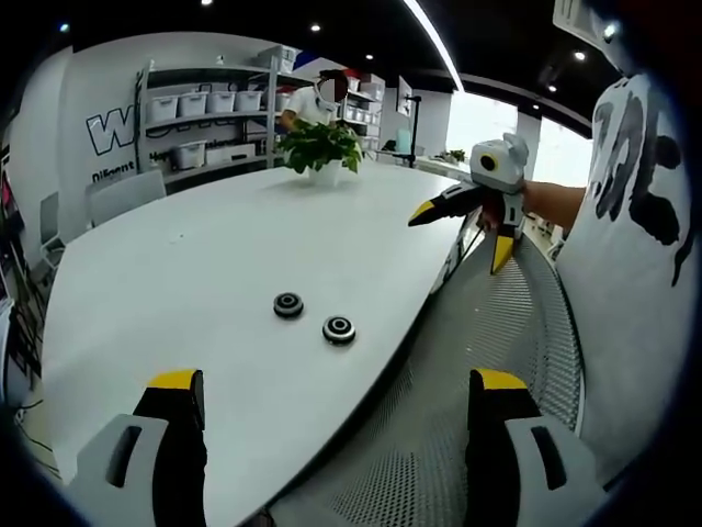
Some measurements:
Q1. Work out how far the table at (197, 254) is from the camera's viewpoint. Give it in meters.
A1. 0.458 m.

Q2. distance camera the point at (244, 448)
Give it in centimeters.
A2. I'd estimate 16.4 cm.

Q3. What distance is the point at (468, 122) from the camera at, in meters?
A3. 3.930 m.

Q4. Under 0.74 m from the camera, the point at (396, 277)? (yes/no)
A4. Yes

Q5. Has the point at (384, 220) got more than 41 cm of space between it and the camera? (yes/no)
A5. Yes

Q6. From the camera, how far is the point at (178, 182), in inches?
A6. Somewhere near 77.9 in.

